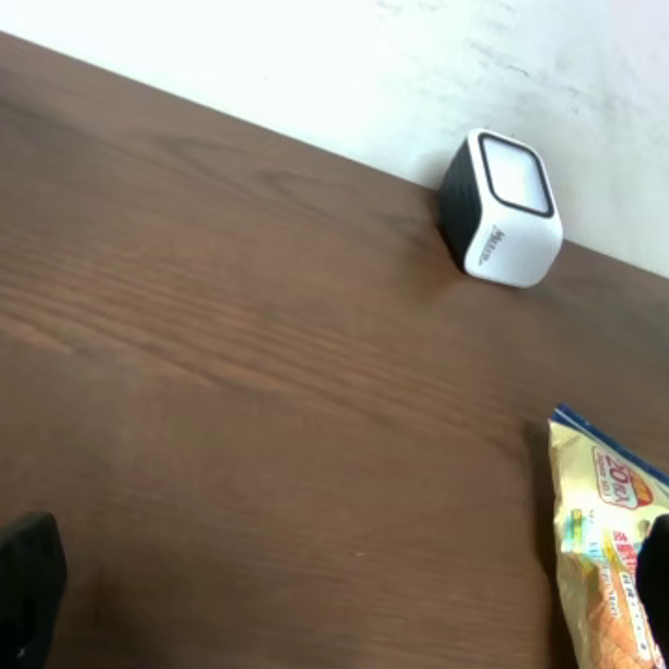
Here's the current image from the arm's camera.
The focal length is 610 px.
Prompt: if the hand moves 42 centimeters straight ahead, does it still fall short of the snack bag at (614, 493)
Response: Nope

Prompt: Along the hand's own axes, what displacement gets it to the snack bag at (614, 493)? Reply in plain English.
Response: Using the gripper's own axes, the move from the fingertips to the snack bag at (614, 493) is 5.6 inches right, 5.7 inches down and 7.1 inches forward.

